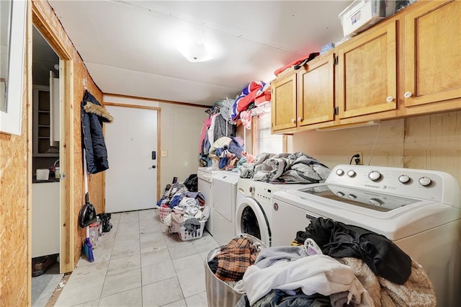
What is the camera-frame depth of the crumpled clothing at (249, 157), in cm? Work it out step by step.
Edges: (241, 154), (255, 159)
Real size across the view: about 20.4 cm
Size in the image = sqrt((255 - 241)^2 + (159 - 154)^2) = 15 px
Focal length: about 180 px
Distance = focal length * real size / size in the image = 180 * 20.4 / 15 = 244.8 cm
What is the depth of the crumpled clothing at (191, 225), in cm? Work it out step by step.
Edges: (183, 225), (200, 225)
Real size across the view: about 22.4 cm
Size in the image = 200 - 183 = 17 px
Distance = focal length * real size / size in the image = 180 * 22.4 / 17 = 237.2 cm
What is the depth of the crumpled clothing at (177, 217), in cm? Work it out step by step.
Edges: (168, 215), (184, 215)
Real size across the view: about 20.4 cm
Size in the image = 184 - 168 = 16 px
Distance = focal length * real size / size in the image = 180 * 20.4 / 16 = 229.5 cm
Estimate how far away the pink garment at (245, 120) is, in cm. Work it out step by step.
Edges: (247, 110), (247, 129)
Real size across the view: about 29.0 cm
Size in the image = 129 - 110 = 19 px
Distance = focal length * real size / size in the image = 180 * 29.0 / 19 = 274.7 cm
